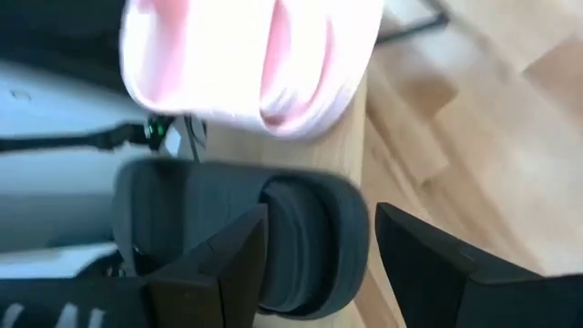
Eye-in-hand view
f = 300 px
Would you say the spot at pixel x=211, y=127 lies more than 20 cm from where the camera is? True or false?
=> true
